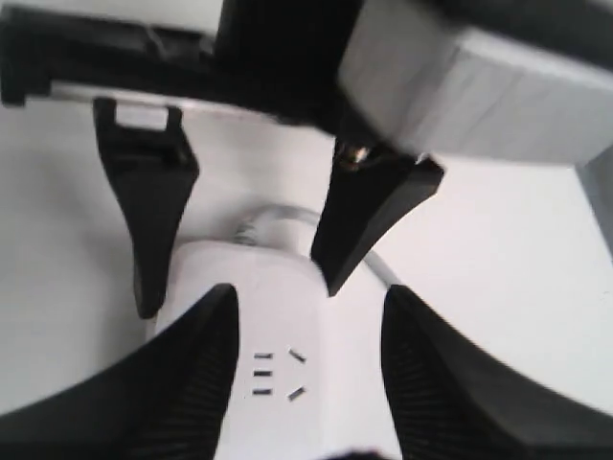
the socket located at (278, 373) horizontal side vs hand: Left
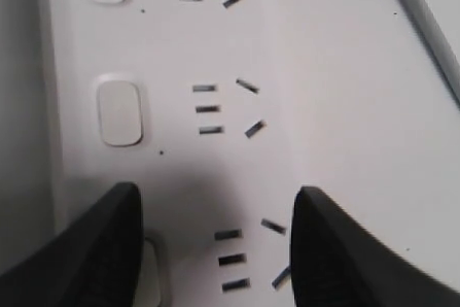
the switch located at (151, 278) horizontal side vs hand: Left
